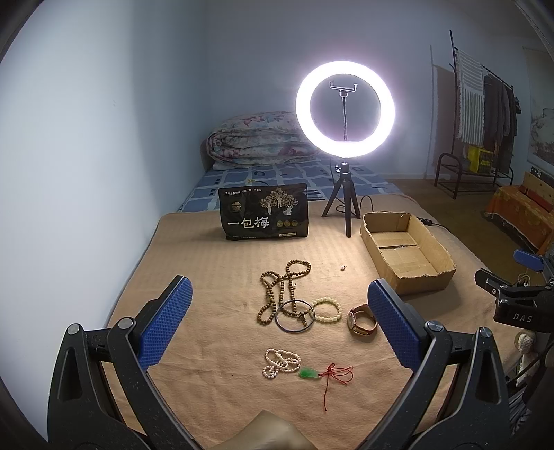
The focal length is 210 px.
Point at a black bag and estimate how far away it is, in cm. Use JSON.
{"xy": [252, 211], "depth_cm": 56.5}
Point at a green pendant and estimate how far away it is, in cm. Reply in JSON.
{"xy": [306, 372], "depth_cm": 26.1}
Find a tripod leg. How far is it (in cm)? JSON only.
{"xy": [339, 181], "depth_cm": 59.1}
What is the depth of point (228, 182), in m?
1.067
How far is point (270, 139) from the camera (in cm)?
123.4
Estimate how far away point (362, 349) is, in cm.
28.4
